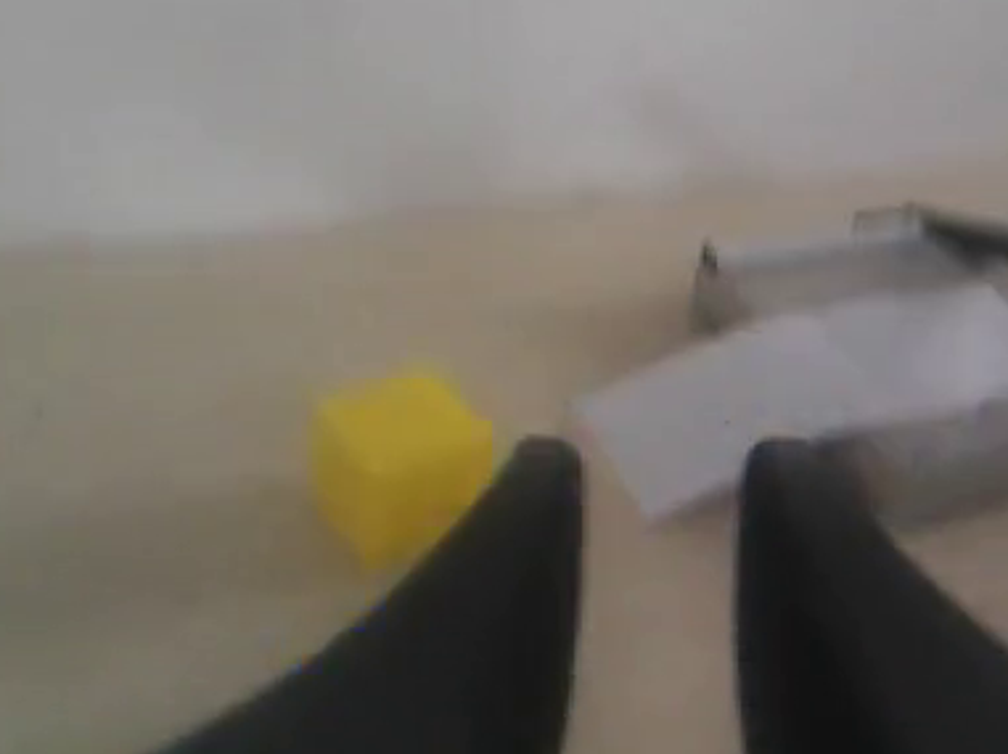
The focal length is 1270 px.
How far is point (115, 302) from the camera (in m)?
0.736
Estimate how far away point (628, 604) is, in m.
0.582
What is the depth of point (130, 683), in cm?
51.4
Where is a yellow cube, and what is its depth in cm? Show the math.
Position in the image: (403, 453)
Opposite edges: (329, 520), (456, 392)
Span in pixels = √((456 - 329)² + (520 - 392)²) = 180 px
True span ≈ 8.3 cm
Depth = focal length · true span / span in pixels = 1270 · 8.3 / 180 = 58.6 cm
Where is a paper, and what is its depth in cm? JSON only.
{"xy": [874, 361], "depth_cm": 71.7}
